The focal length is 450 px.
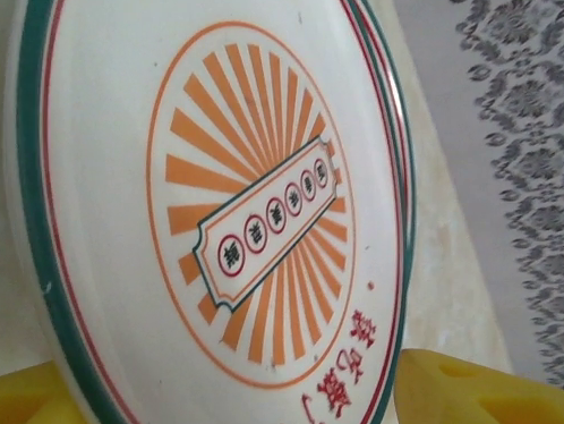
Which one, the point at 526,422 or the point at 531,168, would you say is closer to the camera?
the point at 526,422

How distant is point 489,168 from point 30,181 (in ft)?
1.236

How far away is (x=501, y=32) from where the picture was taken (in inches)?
11.86

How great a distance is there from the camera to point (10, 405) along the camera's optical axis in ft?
0.231

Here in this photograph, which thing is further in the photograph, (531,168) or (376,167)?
(531,168)

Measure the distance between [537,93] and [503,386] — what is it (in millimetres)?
305

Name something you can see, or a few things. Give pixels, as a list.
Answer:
- top plate (235, 191)

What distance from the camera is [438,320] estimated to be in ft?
1.180

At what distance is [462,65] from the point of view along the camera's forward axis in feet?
1.070

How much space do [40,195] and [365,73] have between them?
155 mm

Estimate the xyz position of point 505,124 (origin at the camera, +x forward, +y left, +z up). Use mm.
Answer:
(345, -170, 67)

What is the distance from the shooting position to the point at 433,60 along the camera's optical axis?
33.2 centimetres

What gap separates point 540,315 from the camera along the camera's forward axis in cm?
47.7

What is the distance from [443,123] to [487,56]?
6.3 cm

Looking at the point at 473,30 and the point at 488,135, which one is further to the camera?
the point at 488,135

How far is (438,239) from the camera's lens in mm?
367

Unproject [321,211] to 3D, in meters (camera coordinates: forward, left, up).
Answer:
(0.169, -0.015, 0.000)

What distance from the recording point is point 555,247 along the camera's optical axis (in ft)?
1.338
